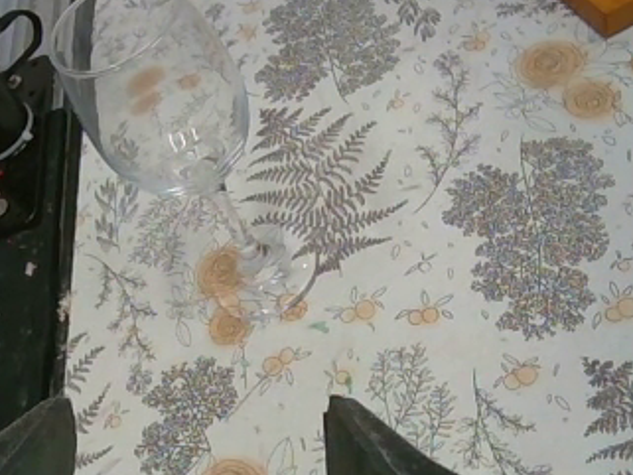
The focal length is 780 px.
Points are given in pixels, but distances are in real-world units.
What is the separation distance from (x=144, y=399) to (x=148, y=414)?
0.038 feet

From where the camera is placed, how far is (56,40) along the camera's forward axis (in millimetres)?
342

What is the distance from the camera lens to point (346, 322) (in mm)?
445

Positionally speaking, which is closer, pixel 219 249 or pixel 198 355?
pixel 198 355

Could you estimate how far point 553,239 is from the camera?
0.440m

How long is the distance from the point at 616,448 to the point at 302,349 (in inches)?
6.54

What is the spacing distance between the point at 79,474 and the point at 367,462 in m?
0.372

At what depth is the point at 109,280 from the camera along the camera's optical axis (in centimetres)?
51.6

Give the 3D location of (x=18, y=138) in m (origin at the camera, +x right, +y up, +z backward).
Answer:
(-0.242, 0.081, -0.614)

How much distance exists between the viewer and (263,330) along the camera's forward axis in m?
0.457

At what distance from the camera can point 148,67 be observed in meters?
0.327

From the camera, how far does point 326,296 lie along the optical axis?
459mm

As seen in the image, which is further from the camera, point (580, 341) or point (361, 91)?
point (361, 91)

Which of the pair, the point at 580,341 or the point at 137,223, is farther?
the point at 137,223

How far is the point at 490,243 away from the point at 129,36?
22.5cm

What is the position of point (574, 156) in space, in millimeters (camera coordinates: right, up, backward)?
(144, 44, -469)

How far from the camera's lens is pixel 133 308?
49.5cm

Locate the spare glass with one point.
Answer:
(166, 115)
